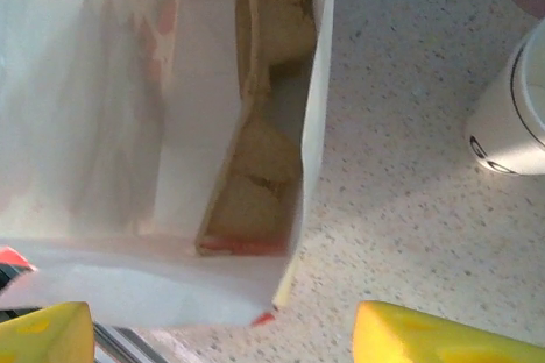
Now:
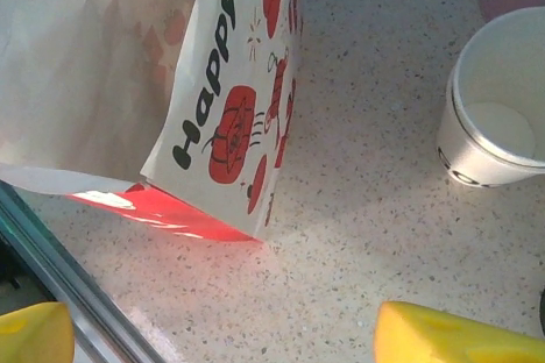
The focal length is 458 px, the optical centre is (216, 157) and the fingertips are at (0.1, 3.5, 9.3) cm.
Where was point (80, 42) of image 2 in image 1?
[81, 53]
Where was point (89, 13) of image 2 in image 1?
[85, 17]
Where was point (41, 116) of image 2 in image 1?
[49, 155]
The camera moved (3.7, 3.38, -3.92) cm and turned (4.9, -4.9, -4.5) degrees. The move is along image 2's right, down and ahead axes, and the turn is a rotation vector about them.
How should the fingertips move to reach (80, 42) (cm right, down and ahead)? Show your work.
Same point in image 1: (81, 53)
Lens distortion: small
Corrected for the turn = (81, 53) rotated by (-4.9, 4.9, 4.5) degrees = (131, 87)
Shift in x = 131 - 80 = 51 px
Pixels from centre = 131 - 216 = -85 px
Depth = (focal length × move right - pixels from centre × move ahead) / shift = (458 × 3.7 - (-85) × (-3.92)) / 51 = (1694.6 - 333.2) / 51 = 1361.4 / 51 = 26.7 cm
Right of the camera = (x - centre x) × depth / focal length = (80 - 216) × 26.7 / 458 = -7.9 cm
Down from the camera = (y - centre y) × depth / focal length = (42 - 157) × 26.7 / 458 = -6.7 cm
Offset = (right, down, depth) - fingertips = (-7.9, -6.7, 26.7) - (0.1, 3.5, 9.3) = (-8.0, -10.2, 17.4) cm
Would the fingertips close on that exact spot? no
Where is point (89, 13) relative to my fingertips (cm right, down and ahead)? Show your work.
Same point in image 1: (85, 17)
Lens distortion: small
Corrected for the turn = (85, 17) rotated by (-4.9, 4.9, 4.5) degrees = (138, 53)
Shift in x = 138 - 89 = 49 px
Pixels from centre = 138 - 216 = -78 px
Depth = (focal length × move right - pixels from centre × move ahead) / shift = (458 × 3.7 - (-78) × (-3.92)) / 49 = (1694.6 - 305.76) / 49 = 1388.84 / 49 = 28.3 cm
Right of the camera = (x - centre x) × depth / focal length = (89 - 216) × 28.3 / 458 = -7.8 cm
Down from the camera = (y - centre y) × depth / focal length = (13 - 157) × 28.3 / 458 = -8.9 cm
Offset = (right, down, depth) - fingertips = (-7.8, -8.9, 28.3) - (0.1, 3.5, 9.3) = (-7.9, -12.4, 19.0) cm
Would the fingertips close on that exact spot? no
